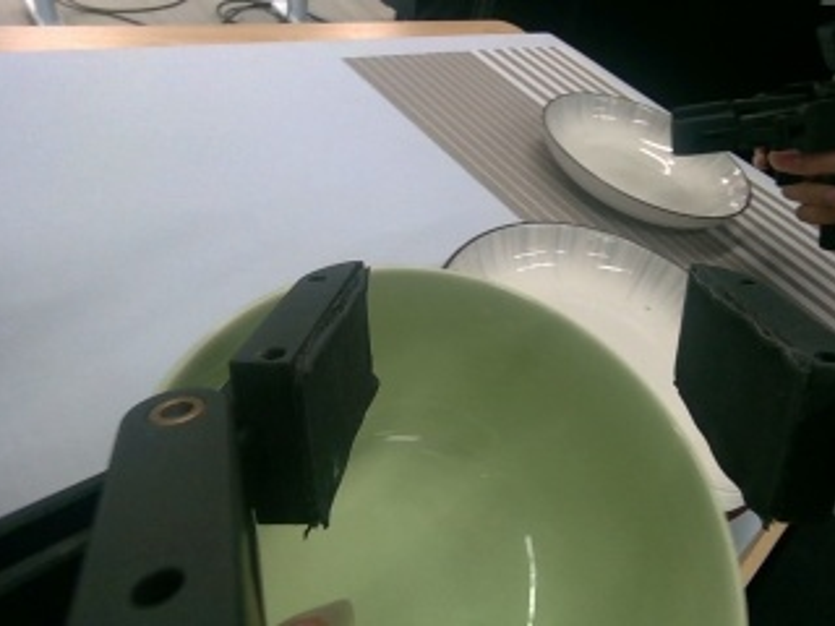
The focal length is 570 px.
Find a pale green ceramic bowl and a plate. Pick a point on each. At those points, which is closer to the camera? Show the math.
Pale green ceramic bowl: pixel (525, 515), depth ≈ 17.8 cm
Plate: pixel (606, 134), depth ≈ 51.5 cm
Compare the depths: 17.8 < 51.5
Closer to the camera: pale green ceramic bowl
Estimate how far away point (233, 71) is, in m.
0.431
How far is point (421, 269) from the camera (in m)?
0.151
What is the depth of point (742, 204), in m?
0.441
